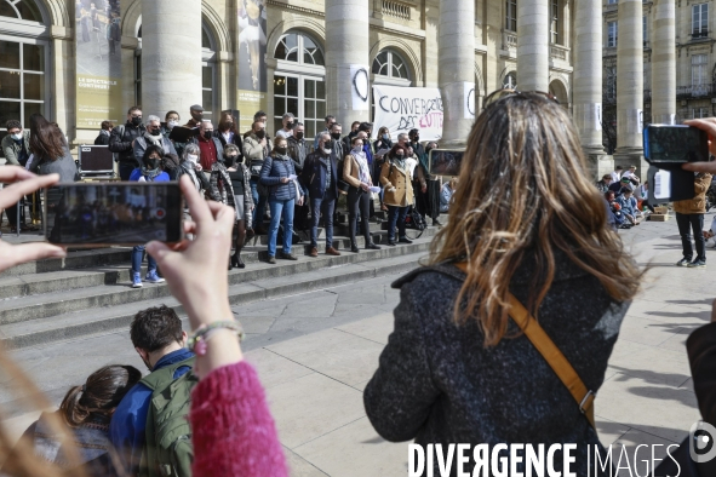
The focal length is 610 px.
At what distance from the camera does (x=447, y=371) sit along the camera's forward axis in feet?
4.33

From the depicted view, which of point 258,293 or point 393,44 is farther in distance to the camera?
point 393,44

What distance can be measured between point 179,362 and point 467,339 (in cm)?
164

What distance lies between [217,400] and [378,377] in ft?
1.80

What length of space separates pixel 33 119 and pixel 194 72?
312 centimetres

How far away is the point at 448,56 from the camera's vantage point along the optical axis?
16.4 meters

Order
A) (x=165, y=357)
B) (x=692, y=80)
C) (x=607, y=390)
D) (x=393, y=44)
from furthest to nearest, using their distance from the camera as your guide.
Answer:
(x=692, y=80), (x=393, y=44), (x=607, y=390), (x=165, y=357)

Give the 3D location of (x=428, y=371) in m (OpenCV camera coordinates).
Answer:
(0.15, 0.29, 1.32)

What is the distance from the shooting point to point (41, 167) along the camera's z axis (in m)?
7.53

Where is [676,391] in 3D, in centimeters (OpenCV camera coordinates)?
(235, 113, 449)

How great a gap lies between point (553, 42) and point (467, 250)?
28207mm

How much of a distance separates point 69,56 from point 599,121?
60.9 feet

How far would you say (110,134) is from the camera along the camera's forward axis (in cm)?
939

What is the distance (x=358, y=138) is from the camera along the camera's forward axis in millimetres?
10523

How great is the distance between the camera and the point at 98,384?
2.58m

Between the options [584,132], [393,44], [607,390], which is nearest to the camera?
[607,390]

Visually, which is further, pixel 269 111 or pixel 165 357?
pixel 269 111

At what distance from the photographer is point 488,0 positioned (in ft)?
76.7

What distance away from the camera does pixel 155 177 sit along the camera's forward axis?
306 inches

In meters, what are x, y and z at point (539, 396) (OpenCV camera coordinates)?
(0.40, 0.35, 1.35)

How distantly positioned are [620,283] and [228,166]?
809cm

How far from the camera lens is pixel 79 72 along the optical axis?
39.7ft

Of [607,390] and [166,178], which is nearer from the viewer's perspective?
[607,390]
